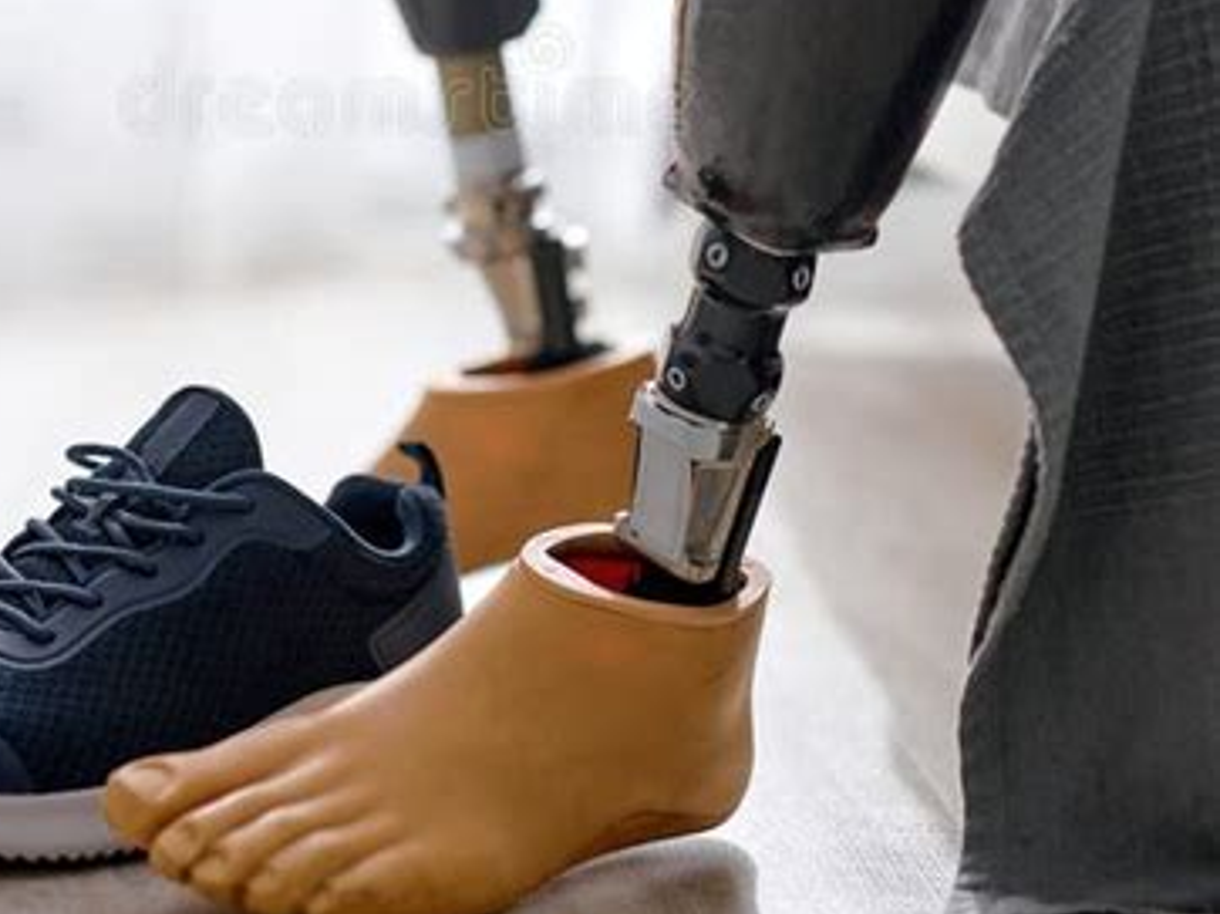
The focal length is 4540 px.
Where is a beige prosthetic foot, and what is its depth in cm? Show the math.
Pixel: (470, 753)
Edge pixels: (160, 868), (753, 652)
Apparent size = √((753 − 160)² + (868 − 652)²) = 631 px
Real size ≈ 20.9 cm
Depth = focal length × real size / apparent size = 4540 × 20.9 / 631 = 150.4 cm
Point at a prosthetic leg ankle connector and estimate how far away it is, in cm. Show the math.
Pixel: (712, 419)
Edge pixels: (672, 595), (749, 244)
Apparent size = √((749 − 672)² + (595 − 244)²) = 359 px
Real size ≈ 11.9 cm
Depth = focal length × real size / apparent size = 4540 × 11.9 / 359 = 150.5 cm
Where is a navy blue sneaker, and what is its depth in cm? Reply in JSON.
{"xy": [109, 645], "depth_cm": 155.4}
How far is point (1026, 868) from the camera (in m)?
1.496
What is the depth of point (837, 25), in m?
1.403
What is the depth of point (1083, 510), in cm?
151.2
